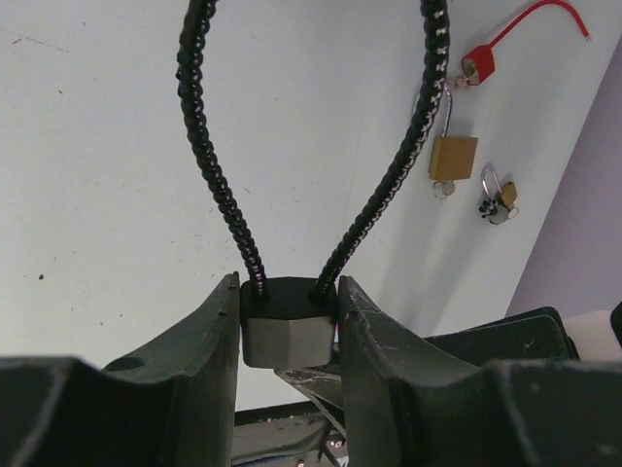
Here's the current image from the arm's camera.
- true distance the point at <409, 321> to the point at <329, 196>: 9.8 in.
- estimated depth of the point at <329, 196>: 16.9 in.
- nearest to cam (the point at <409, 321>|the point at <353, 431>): The point at <353, 431>.
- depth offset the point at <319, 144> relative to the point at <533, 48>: -5.3 in.
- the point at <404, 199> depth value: 19.4 in.
